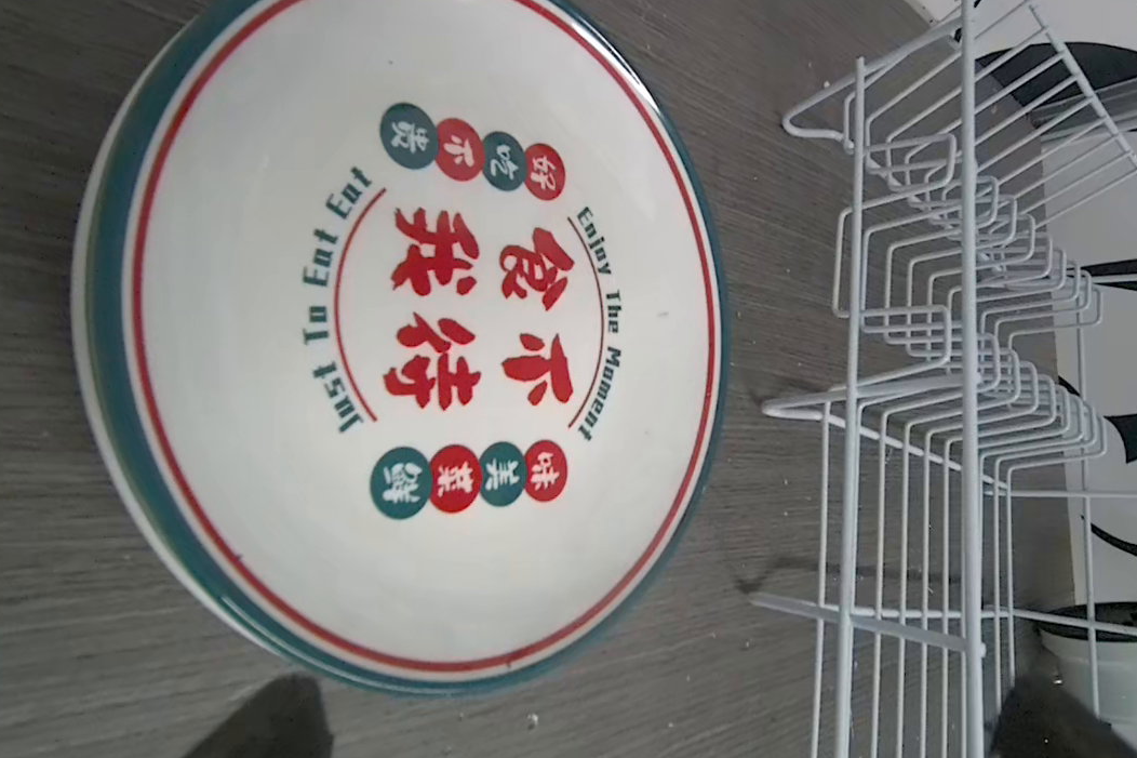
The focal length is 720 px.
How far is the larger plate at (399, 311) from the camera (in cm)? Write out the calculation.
Physical span ~ 20.3 cm
Edge pixels: (114, 477), (688, 166)
Span in the image = sqrt((688 - 114)**2 + (477 - 166)**2) = 653 px
Depth = focal length * physical span / span in the image = 720 * 20.3 / 653 = 22.4 cm
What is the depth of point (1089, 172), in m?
0.735
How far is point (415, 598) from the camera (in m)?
0.200
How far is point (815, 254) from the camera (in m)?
0.408
